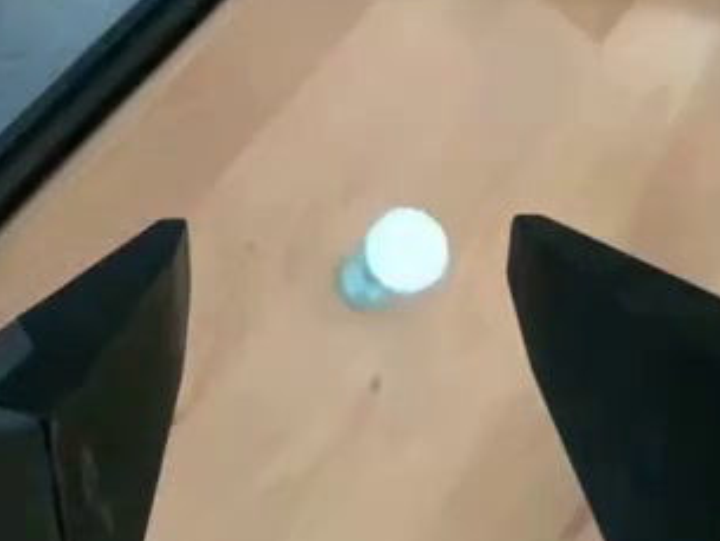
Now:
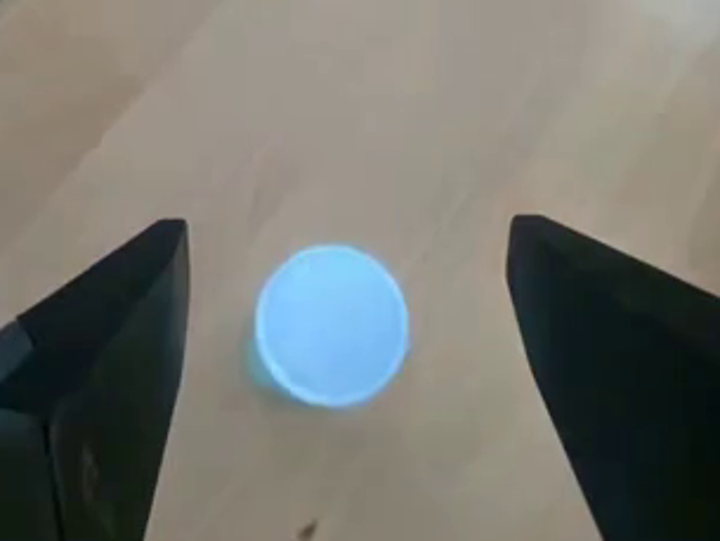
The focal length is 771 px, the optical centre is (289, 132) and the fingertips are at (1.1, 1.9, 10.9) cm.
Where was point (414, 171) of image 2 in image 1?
[449, 176]
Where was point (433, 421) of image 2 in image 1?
[454, 322]
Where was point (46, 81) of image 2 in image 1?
[213, 107]
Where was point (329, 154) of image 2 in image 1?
[393, 164]
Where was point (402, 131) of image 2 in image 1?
[442, 150]
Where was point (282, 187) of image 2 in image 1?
[362, 185]
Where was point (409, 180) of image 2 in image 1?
[445, 182]
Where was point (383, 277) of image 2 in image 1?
[438, 228]
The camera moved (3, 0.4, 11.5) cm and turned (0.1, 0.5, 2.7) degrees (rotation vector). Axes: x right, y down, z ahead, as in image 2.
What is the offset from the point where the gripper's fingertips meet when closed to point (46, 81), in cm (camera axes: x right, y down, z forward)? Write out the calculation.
In image 1: (213, 107)
Lens distortion: small
Without the rotation = (213, 107) rotated by (-0.1, -0.5, -2.7) degrees = (205, 112)
Parallax in x = 205 - 46 = 159 px
Pixels from centre = 205 - 289 = -84 px
Depth = (focal length · move right - pixels from centre · move ahead) / parallax = (771 · 3 - (-84) · 11.5) / 159 = (2313 - (-966)) / 159 = 3279 / 159 = 20.6 cm
Right of the camera = (x - centre x) · depth / focal length = (46 - 289) · 20.6 / 771 = -6.5 cm
Down from the camera = (y - centre y) · depth / focal length = (81 - 132) · 20.6 / 771 = -1.4 cm
From the fingertips = (right, down, depth) - fingertips = (-6.5, -1.4, 20.6) - (1.1, 1.9, 10.9) = (-7.6, -3.3, 9.7) cm
Between the fingers? no
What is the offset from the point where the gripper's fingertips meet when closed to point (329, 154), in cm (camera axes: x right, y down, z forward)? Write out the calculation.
In image 1: (393, 164)
Lens distortion: small
Without the rotation = (393, 164) rotated by (-0.1, -0.5, -2.7) degrees = (388, 161)
Parallax in x = 388 - 329 = 59 px
Pixels from centre = 388 - 289 = 99 px
Depth = (focal length · move right - pixels from centre · move ahead) / parallax = (771 · 3 - 99 · 11.5) / 59 = (2313 - 1138.5) / 59 = 1174.5 / 59 = 19.9 cm
Right of the camera = (x - centre x) · depth / focal length = (329 - 289) · 19.9 / 771 = 1.0 cm
Down from the camera = (y - centre y) · depth / focal length = (154 - 132) · 19.9 / 771 = 0.6 cm
From the fingertips = (right, down, depth) - fingertips = (1.0, 0.6, 19.9) - (1.1, 1.9, 10.9) = (-0.1, -1.3, 9.0) cm
Between the fingers? no
